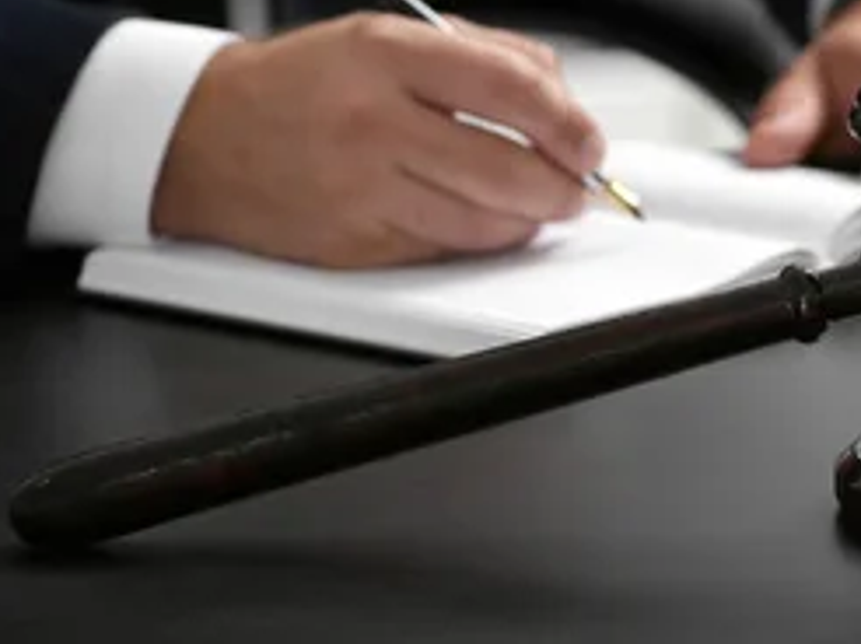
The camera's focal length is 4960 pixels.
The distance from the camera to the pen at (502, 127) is 142.8 cm.
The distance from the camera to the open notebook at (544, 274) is 142.0 cm.
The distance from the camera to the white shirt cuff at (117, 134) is 146.0 cm.
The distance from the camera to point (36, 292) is 145.0 cm.
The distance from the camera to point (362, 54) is 144.6 cm.
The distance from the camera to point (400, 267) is 143.2 cm.
